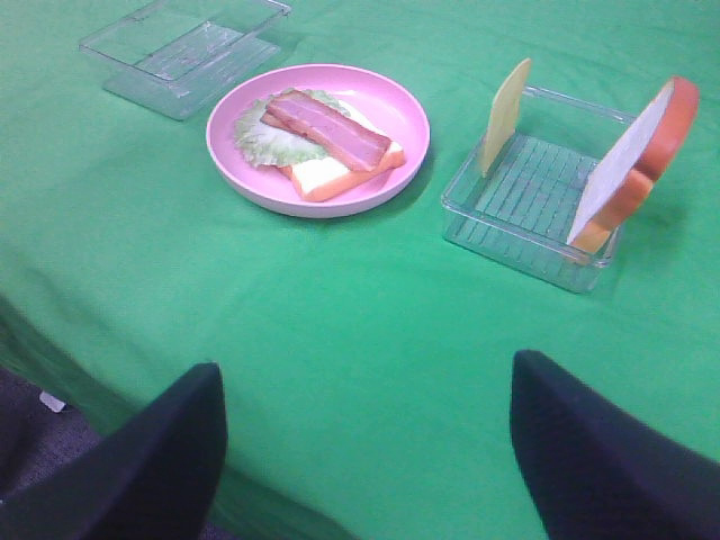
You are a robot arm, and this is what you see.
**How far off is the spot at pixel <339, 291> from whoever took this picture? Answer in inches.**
~17.1 in

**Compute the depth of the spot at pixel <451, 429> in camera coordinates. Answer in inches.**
~14.3 in

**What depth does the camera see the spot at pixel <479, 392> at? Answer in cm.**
~38.2 cm

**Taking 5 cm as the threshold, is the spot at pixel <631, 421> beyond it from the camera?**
yes

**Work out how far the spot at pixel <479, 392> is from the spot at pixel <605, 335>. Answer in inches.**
~4.3 in

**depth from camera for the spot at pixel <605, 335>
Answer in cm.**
~41.4 cm

